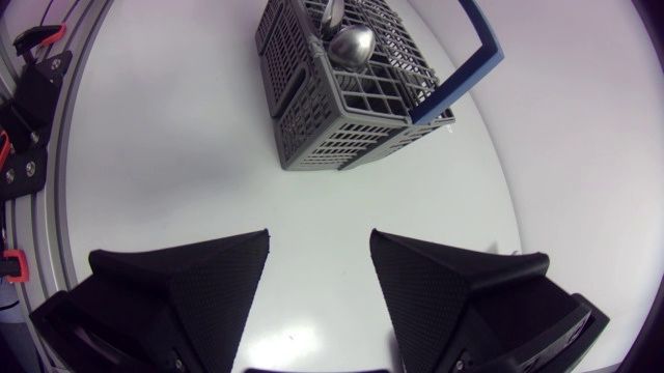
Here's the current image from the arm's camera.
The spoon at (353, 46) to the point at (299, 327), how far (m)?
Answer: 0.244 m or so.
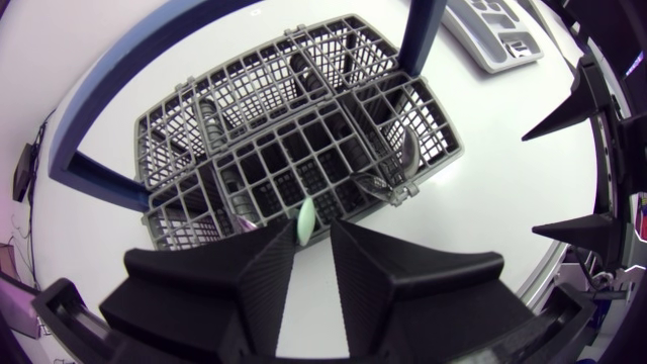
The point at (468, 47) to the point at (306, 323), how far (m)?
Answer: 0.468 m or so.
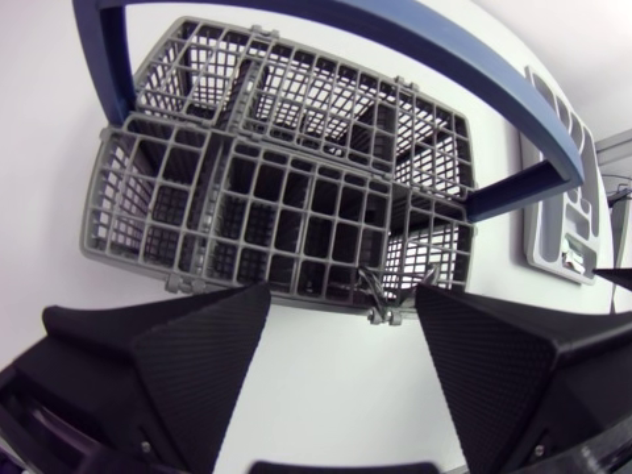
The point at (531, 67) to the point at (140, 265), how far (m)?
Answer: 0.614 m or so.
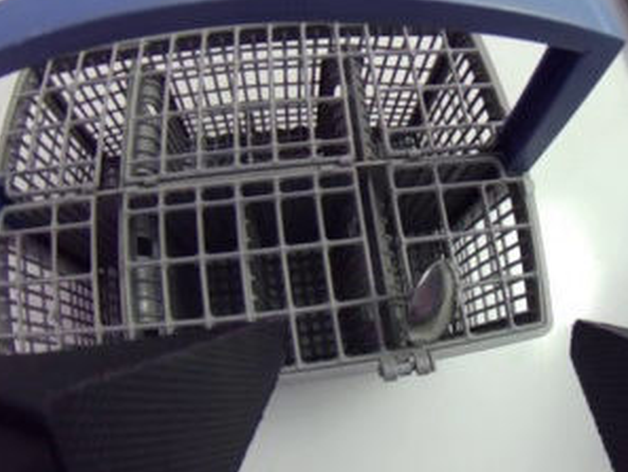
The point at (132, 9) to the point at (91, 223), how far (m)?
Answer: 0.107 m or so.
